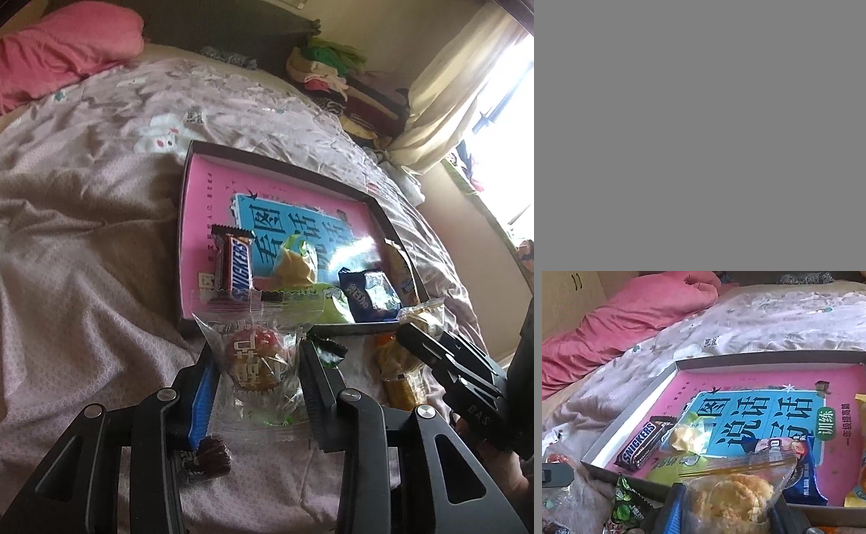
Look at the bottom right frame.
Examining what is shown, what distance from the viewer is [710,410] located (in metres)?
0.28

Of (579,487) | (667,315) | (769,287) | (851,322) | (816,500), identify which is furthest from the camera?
(769,287)

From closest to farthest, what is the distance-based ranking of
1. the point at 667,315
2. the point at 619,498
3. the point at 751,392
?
the point at 619,498, the point at 751,392, the point at 667,315

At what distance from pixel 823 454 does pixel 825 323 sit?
455 mm

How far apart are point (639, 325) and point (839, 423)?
74.5 cm

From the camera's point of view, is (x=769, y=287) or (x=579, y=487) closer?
(x=579, y=487)

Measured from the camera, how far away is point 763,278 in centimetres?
175.4

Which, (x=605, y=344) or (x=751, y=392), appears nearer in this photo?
(x=751, y=392)

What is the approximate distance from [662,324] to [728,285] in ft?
4.04

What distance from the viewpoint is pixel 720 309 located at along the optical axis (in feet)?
2.81

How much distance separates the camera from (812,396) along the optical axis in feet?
0.81

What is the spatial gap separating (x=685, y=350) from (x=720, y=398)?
0.22 metres

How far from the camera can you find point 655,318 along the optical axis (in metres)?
0.81

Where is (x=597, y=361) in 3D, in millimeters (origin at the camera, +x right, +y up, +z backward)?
(-350, 142, -708)

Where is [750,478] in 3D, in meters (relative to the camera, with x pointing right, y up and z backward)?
(0.021, -0.034, -0.101)

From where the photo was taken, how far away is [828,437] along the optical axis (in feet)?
0.62

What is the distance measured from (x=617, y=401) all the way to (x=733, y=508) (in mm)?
297

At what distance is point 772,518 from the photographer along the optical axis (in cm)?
8.5

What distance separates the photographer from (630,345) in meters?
0.75

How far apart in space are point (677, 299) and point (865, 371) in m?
0.74

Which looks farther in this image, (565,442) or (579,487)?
(565,442)

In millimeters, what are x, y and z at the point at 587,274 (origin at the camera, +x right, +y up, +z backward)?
(-1457, 1600, -2345)

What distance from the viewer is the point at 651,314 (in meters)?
0.79
